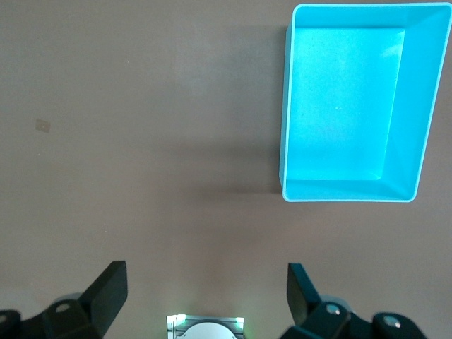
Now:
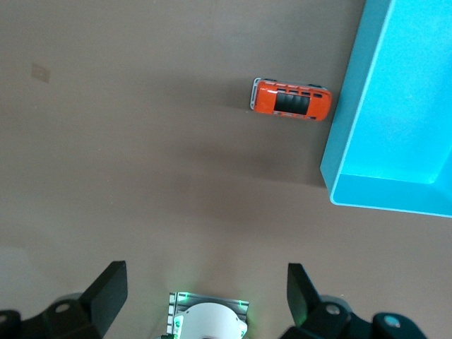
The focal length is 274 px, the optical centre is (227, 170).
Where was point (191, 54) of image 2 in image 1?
[159, 97]
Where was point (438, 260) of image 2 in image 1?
[410, 252]
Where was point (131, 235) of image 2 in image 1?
[125, 261]
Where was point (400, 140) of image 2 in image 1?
[342, 143]
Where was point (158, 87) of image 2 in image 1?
[137, 126]
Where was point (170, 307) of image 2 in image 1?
[169, 333]
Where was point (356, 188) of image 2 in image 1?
[310, 187]
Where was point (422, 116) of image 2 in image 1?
[355, 121]
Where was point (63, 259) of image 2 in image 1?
[65, 293]
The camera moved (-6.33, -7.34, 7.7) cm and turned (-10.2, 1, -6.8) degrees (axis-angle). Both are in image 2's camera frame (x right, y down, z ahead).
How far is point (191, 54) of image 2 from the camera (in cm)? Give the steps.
In image 1: (159, 97)
Lens distortion: small
With the camera's turn undone = (159, 97) rotated by (10.2, -1, 6.8) degrees = (162, 32)
Parallax in x = 162 - 191 = -29 px
Pixels from centre = 162 - 227 = -65 px
Depth = (focal length · move right - pixels from centre · move ahead) / parallax = (274 · (-6.33) - (-65) · 7.7) / (-29) = (-1734.42 - (-500.5)) / (-29) = -1233.92 / (-29) = 42.5 cm
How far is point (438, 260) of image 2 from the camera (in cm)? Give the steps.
In image 1: (410, 252)
Lens distortion: small
With the camera's turn undone = (410, 252) rotated by (10.2, -1, 6.8) degrees = (388, 220)
Parallax in x = 388 - 438 = -50 px
Pixels from centre = 388 - 227 = 161 px
Depth = (focal length · move right - pixels from centre · move ahead) / parallax = (274 · (-6.33) - 161 · 7.7) / (-50) = (-1734.42 - 1239.7) / (-50) = -2974.12 / (-50) = 59.5 cm
